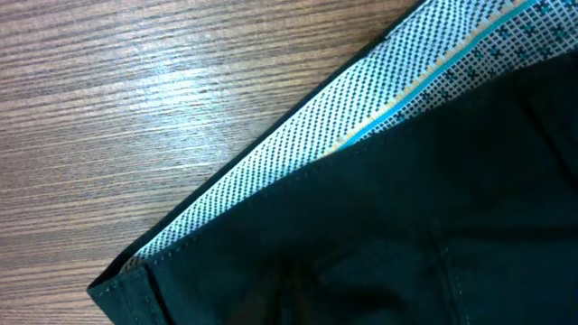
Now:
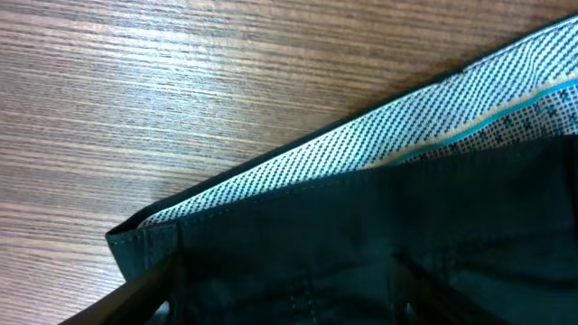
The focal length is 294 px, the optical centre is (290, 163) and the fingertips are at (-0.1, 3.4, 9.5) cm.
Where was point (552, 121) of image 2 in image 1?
[499, 62]
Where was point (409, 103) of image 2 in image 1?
[341, 85]
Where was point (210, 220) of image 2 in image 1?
[179, 253]
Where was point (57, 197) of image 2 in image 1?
[60, 253]
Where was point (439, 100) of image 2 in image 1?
[369, 74]
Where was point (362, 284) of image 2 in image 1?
[352, 275]
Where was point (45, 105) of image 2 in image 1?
[28, 176]
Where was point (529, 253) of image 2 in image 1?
[519, 205]
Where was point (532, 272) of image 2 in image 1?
[529, 224]
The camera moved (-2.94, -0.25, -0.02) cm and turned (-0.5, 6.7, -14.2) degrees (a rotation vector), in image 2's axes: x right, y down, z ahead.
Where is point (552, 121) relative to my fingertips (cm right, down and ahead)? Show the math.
In image 1: (499, 62)
Lens distortion: small
Corrected for the turn = (499, 62) rotated by (0.5, -6.7, 14.2) degrees = (468, 113)
Disparity in x = 468 - 552 = -84 px
Pixels from centre = 468 - 290 = 178 px
Depth = (focal length * move right - pixels from centre * move ahead) / disparity = (294 * (-2.94) - 178 * (-0.02)) / (-84) = (-864.36 - (-3.56)) / (-84) = -860.8 / (-84) = 10.2 cm
Right of the camera = (x - centre x) * depth / focal length = (552 - 290) * 10.2 / 294 = 9.1 cm
Down from the camera = (y - centre y) * depth / focal length = (121 - 163) * 10.2 / 294 = -1.5 cm
Offset = (right, down, depth) - fingertips = (9.1, -1.5, 10.2) - (-0.1, 3.4, 9.5) = (9.2, -4.9, 0.7) cm
If I closed now, would that point be between the fingertips? no
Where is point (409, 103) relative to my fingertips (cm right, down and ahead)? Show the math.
In image 1: (341, 85)
Lens distortion: small
Corrected for the turn = (341, 85) rotated by (0.5, -6.7, 14.2) degrees = (324, 94)
Disparity in x = 324 - 409 = -85 px
Pixels from centre = 324 - 290 = 34 px
Depth = (focal length * move right - pixels from centre * move ahead) / disparity = (294 * (-2.94) - 34 * (-0.02)) / (-85) = (-864.36 - (-0.68)) / (-85) = -863.68 / (-85) = 10.2 cm
Right of the camera = (x - centre x) * depth / focal length = (409 - 290) * 10.2 / 294 = 4.1 cm
Down from the camera = (y - centre y) * depth / focal length = (103 - 163) * 10.2 / 294 = -2.1 cm
Offset = (right, down, depth) - fingertips = (4.1, -2.1, 10.2) - (-0.1, 3.4, 9.5) = (4.2, -5.5, 0.7) cm
If I closed now, would that point be between the fingertips? no
